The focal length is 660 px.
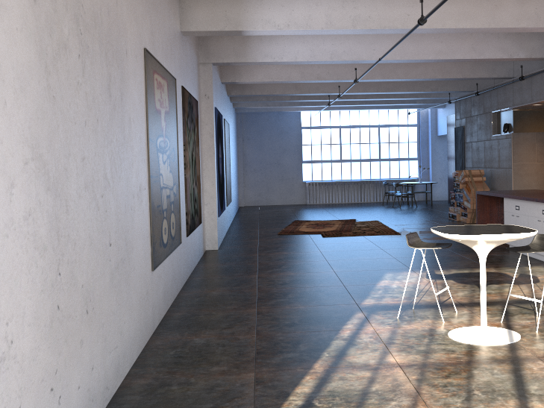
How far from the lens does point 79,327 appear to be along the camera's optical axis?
3.88 meters

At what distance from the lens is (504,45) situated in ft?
40.2

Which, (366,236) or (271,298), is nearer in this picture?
(271,298)

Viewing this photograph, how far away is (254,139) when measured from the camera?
25.3m

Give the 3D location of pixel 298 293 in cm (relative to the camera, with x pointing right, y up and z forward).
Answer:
(33, -108, 801)

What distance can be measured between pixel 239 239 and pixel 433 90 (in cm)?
751

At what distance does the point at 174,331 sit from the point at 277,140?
1932cm

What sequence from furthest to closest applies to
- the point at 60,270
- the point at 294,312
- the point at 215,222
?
1. the point at 215,222
2. the point at 294,312
3. the point at 60,270

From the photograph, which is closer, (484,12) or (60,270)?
(60,270)

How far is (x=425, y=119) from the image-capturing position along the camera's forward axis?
25393 mm

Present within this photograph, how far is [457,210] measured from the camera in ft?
54.8

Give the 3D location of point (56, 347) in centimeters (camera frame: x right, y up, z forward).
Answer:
(-109, -73, 345)

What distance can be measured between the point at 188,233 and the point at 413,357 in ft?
16.3

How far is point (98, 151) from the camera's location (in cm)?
443

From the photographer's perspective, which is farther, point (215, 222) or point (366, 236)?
point (366, 236)

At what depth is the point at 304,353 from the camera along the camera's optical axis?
5490mm

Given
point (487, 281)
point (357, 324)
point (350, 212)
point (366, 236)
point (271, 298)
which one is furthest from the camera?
point (350, 212)

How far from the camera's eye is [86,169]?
4.12m

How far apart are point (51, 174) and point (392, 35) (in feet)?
32.3

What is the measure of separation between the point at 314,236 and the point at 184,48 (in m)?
5.80

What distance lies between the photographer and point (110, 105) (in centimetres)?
479

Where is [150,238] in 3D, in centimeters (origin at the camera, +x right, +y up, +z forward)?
(-115, -32, 636)

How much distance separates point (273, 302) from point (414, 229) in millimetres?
8053
